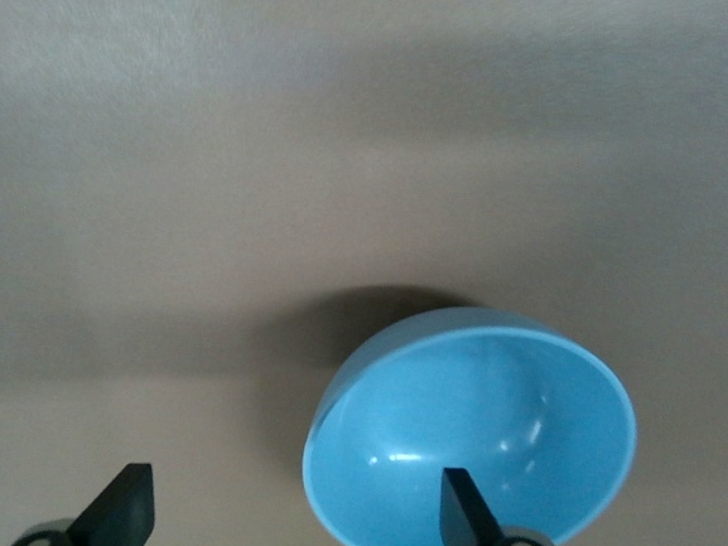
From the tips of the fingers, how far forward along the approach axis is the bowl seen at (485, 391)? 7.3 centimetres.
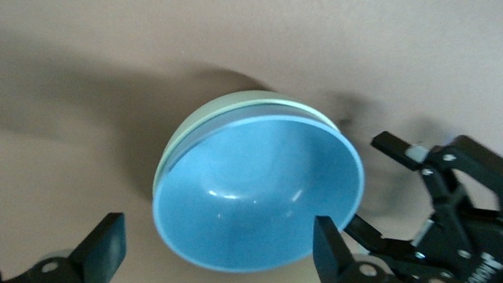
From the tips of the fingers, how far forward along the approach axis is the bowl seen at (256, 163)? 9.0 centimetres.
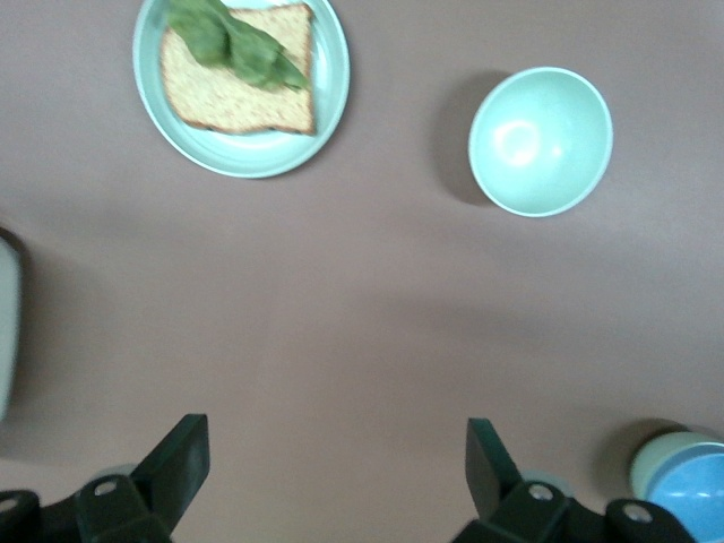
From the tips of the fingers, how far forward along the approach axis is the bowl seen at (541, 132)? 30.1 centimetres.
